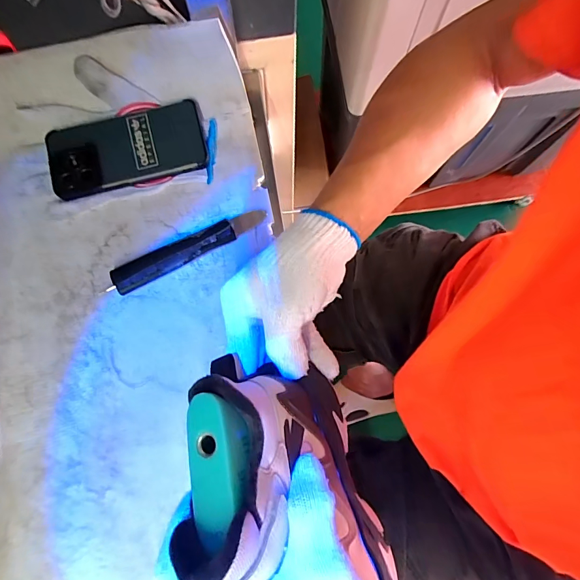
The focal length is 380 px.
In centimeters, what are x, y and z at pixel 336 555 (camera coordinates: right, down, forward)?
(2.6, 15.2, 21.7)

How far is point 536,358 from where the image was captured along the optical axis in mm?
306

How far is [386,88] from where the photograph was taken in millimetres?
342

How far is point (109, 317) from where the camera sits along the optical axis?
0.38 metres

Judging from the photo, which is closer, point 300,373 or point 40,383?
point 300,373

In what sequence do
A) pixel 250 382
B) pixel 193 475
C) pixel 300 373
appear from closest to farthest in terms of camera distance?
pixel 193 475, pixel 250 382, pixel 300 373

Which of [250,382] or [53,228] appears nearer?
[250,382]

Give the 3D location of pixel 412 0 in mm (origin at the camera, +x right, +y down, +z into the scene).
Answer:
(167, -396, 520)

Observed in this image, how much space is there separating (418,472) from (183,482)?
301mm

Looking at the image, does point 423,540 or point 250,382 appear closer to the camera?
point 250,382

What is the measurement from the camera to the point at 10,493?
1.117 feet

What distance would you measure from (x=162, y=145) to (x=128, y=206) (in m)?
0.07

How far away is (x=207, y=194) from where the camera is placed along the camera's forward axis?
41.7 cm

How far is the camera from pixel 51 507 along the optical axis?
0.34 meters

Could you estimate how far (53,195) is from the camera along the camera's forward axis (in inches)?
16.09

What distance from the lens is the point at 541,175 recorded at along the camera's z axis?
43.00 inches

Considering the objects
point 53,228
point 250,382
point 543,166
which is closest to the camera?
point 250,382

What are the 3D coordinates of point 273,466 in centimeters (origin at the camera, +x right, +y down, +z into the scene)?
(-1.0, 11.3, 24.5)

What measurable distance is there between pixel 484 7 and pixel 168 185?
0.34 meters

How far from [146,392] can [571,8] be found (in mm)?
430

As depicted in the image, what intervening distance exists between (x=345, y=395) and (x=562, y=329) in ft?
2.44

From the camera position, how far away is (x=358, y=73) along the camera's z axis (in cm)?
65.4

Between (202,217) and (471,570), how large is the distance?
491 mm
